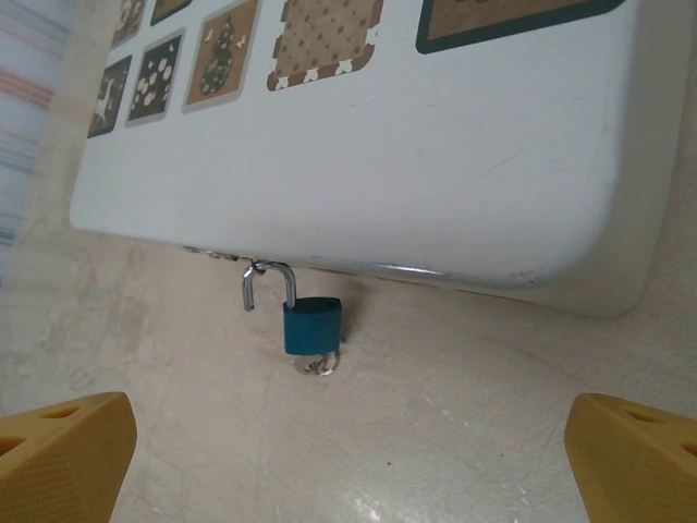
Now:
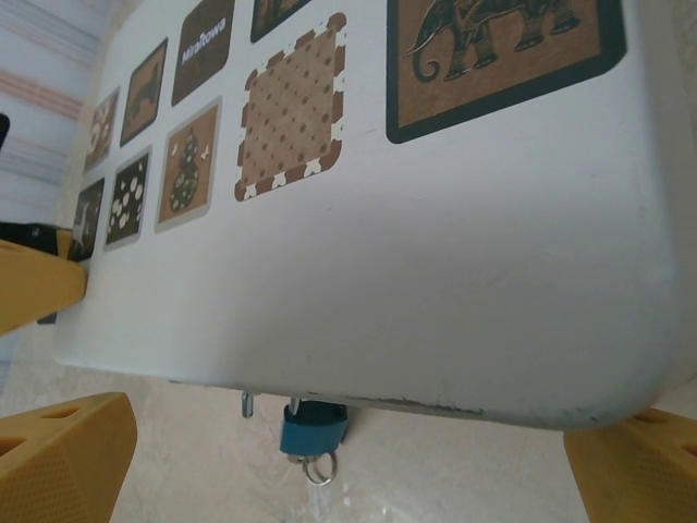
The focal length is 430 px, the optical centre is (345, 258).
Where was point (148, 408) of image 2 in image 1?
[147, 327]
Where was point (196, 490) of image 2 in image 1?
[203, 376]
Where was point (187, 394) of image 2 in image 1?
[188, 298]
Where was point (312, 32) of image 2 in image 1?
out of view
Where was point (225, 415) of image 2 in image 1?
[228, 300]
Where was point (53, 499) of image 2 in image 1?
on the gripper
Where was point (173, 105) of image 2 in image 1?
out of view
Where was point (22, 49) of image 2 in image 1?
out of view
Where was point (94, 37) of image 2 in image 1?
[63, 28]
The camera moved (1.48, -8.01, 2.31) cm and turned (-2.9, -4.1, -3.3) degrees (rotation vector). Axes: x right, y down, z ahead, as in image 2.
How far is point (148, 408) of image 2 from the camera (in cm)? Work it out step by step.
In image 1: (147, 327)
Lens distortion: small
With the camera's turn undone = (147, 327) rotated by (2.9, 4.1, 3.3) degrees = (181, 293)
Shift in y = 293 - 408 = -115 px
Pixels from centre = 293 - 258 = 35 px
Depth = (focal length * move down - pixels from centre * move ahead) / shift = (430 * (-8.01) - 35 * 2.31) / (-115) = (-3444.3 - 80.85) / (-115) = -3525.15 / (-115) = 30.7 cm
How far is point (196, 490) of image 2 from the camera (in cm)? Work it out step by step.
In image 1: (203, 376)
Lens distortion: small
With the camera's turn undone = (203, 376) rotated by (2.9, 4.1, 3.3) degrees = (232, 344)
Shift in y = 344 - 490 = -146 px
Pixels from centre = 344 - 258 = 86 px
Depth = (focal length * move down - pixels from centre * move ahead) / shift = (430 * (-8.01) - 86 * 2.31) / (-146) = (-3444.3 - 198.66) / (-146) = -3642.96 / (-146) = 25.0 cm
